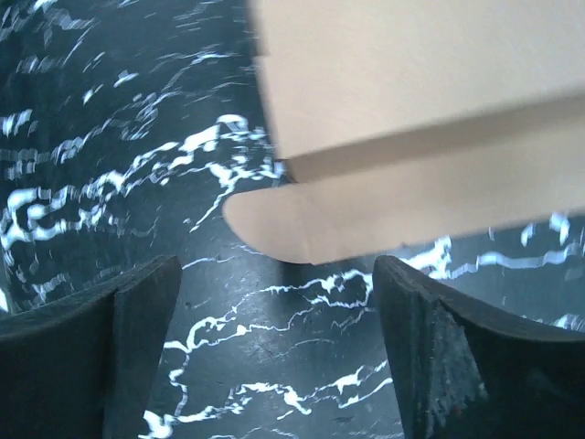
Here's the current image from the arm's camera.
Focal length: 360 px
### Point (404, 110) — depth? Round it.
It's about 19 centimetres away.

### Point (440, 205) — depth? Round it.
It's about 24 centimetres away.

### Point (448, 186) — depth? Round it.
It's about 24 centimetres away.

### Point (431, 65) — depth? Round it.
It's about 19 centimetres away.

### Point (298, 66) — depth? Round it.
It's about 20 centimetres away.

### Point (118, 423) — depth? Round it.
It's about 10 centimetres away.

